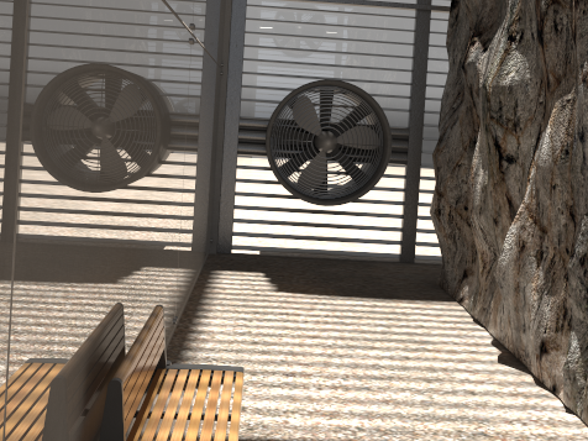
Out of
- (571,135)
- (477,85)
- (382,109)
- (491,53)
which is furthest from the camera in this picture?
(382,109)

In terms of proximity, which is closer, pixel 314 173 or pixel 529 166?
pixel 529 166

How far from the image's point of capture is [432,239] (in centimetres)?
1549

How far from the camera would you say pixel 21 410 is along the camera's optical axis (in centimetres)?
324

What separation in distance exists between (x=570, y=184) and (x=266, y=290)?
4942 millimetres

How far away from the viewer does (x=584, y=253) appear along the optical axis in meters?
7.41

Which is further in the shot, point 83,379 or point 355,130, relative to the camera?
point 355,130

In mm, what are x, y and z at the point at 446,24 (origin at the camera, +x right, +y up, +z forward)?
(2148, 2768, 15219)

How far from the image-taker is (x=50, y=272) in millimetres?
3515

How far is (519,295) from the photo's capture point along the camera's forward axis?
8815mm

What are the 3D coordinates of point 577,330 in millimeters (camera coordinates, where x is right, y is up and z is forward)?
(1983, -770, 7595)

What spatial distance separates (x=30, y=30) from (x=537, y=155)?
621cm

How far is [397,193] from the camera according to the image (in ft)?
50.6

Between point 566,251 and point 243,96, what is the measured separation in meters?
7.89

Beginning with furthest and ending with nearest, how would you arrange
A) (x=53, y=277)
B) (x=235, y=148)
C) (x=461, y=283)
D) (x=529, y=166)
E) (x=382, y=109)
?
(x=235, y=148) > (x=382, y=109) > (x=461, y=283) > (x=529, y=166) > (x=53, y=277)

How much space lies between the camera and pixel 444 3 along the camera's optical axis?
49.8 feet

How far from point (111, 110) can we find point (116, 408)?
47.9 inches

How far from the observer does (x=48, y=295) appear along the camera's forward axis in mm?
3523

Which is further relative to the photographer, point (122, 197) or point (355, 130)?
point (355, 130)

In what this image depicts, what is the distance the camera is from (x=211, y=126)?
13.2 m

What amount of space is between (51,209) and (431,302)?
8.88 meters

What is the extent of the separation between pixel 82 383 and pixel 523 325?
5.24 metres

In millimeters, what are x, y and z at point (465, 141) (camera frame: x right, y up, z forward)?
(1915, 884, 12138)
